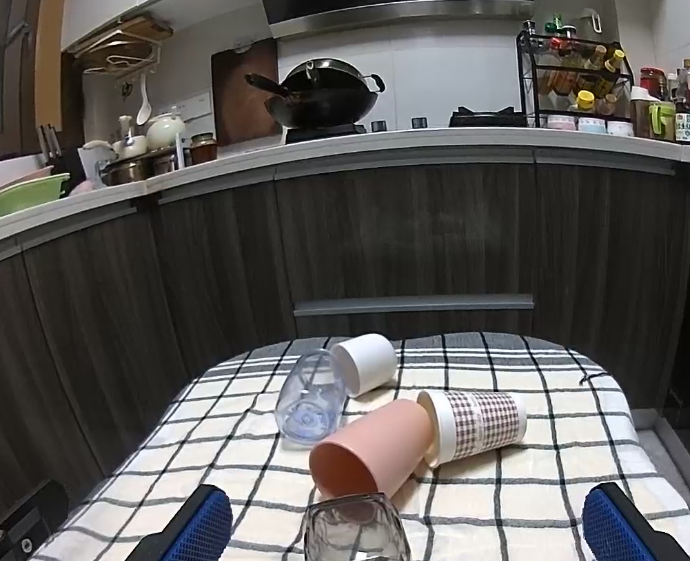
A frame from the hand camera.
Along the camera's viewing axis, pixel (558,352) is 54 cm out.
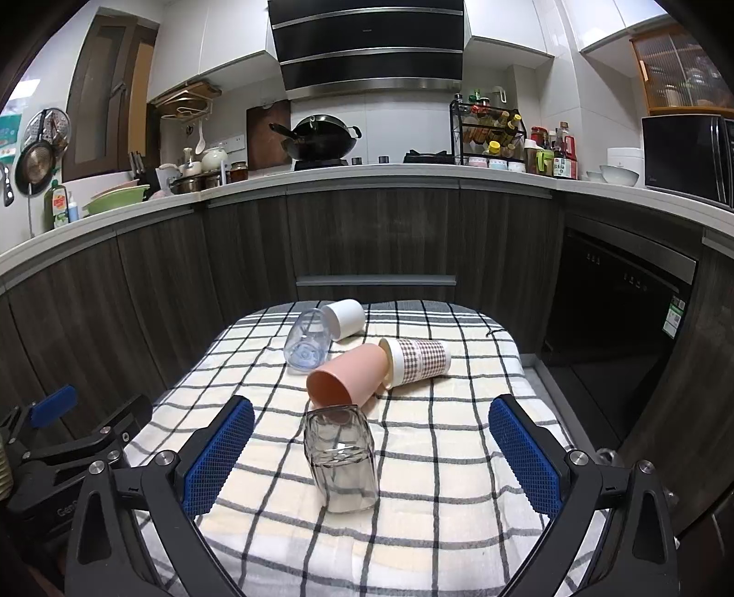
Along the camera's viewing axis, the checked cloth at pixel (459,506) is 21 cm out.
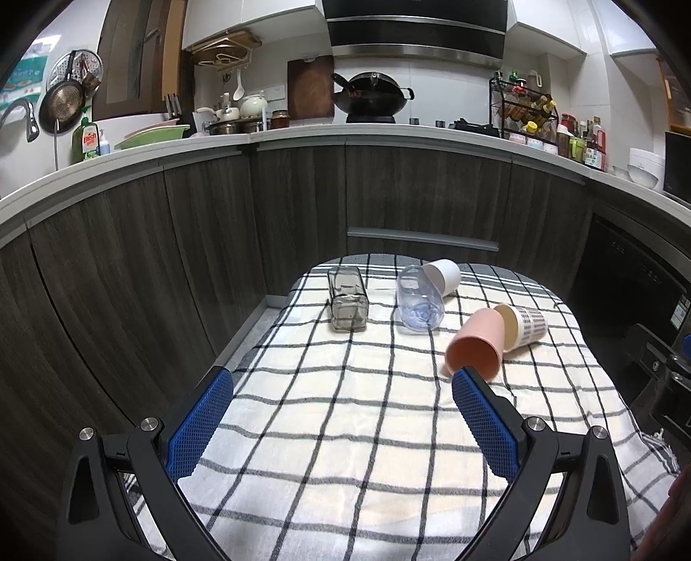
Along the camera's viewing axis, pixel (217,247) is 81 cm out.
